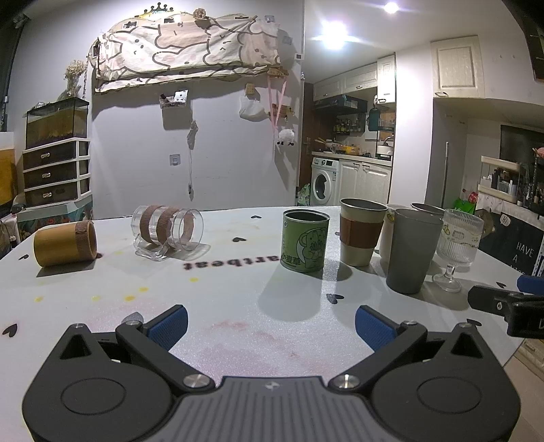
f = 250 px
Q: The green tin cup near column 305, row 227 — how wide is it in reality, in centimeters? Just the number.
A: 6.8
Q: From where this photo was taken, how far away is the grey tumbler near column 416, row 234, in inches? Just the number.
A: 11.5
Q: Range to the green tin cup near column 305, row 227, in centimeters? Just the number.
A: 36.2
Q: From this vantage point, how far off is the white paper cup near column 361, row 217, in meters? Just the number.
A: 0.368
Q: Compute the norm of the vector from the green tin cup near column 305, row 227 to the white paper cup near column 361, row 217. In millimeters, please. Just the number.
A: 91
